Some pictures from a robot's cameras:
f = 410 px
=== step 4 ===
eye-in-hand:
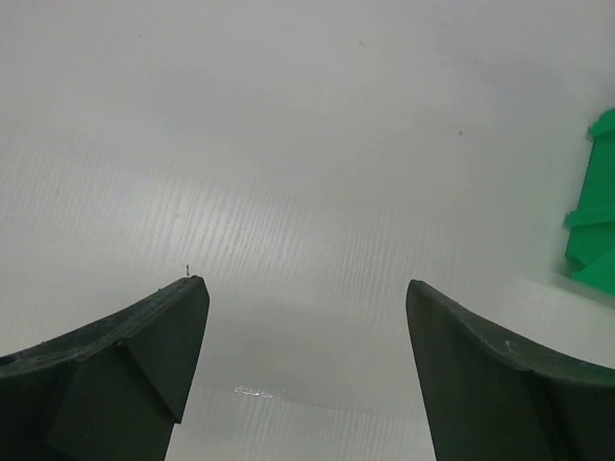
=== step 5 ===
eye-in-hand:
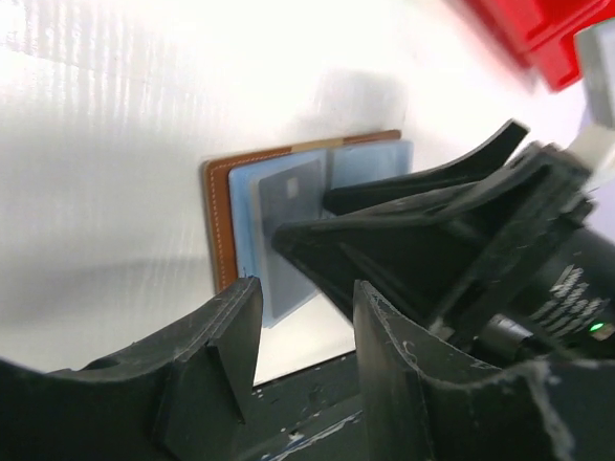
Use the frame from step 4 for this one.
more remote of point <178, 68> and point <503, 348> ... point <178, 68>
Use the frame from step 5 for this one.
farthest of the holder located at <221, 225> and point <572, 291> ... the holder located at <221, 225>
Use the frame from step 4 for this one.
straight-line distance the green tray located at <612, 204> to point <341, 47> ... 24.7 centimetres
